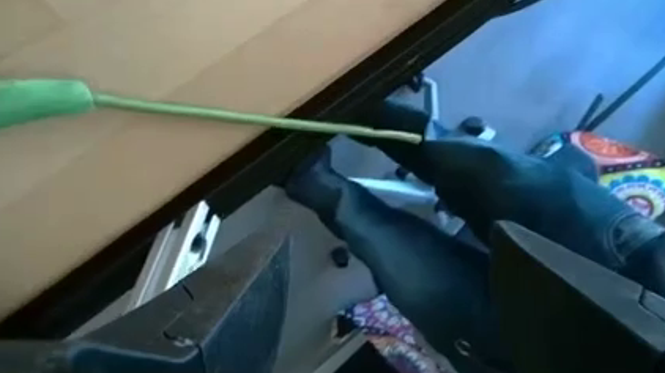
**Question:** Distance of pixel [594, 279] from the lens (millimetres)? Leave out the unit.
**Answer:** 76

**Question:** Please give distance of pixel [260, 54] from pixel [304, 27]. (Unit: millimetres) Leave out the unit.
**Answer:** 25

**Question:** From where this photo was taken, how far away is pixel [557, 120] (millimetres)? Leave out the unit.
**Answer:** 1999

